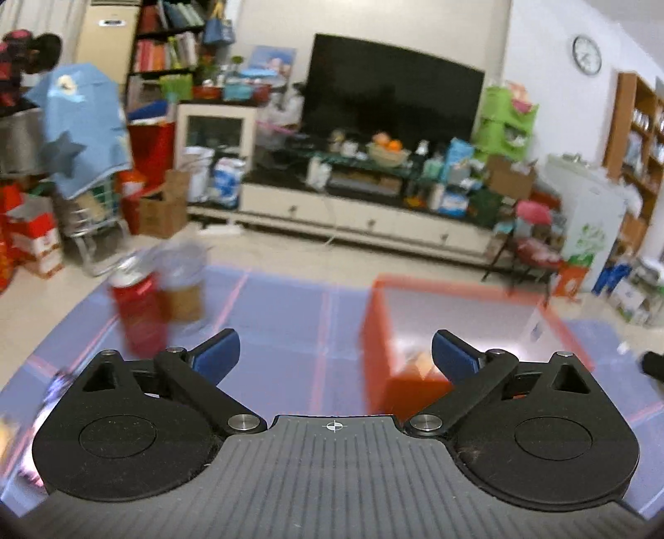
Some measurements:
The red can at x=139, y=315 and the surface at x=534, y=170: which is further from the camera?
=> the surface at x=534, y=170
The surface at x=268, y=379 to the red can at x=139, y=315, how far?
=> 0.168 m
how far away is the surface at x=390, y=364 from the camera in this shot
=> 0.278 m
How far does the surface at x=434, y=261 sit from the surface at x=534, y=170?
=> 0.848 m
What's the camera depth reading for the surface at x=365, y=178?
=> 1.644 m
